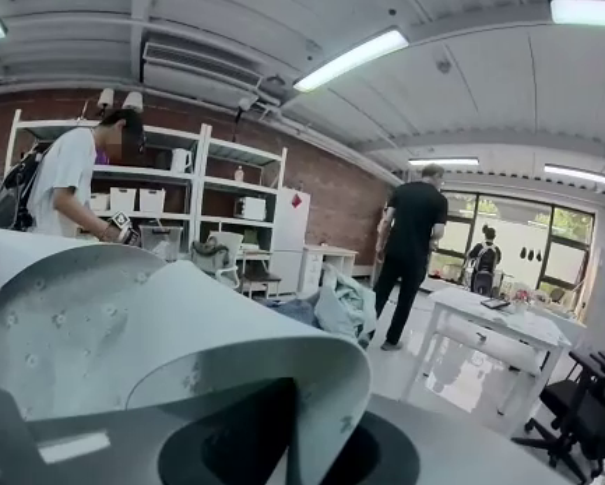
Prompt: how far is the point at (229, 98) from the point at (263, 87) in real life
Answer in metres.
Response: roughly 0.48 m

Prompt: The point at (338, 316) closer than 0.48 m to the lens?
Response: no

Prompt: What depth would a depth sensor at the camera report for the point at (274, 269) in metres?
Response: roughly 2.90 m

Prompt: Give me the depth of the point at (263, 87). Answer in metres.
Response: roughly 2.63 m

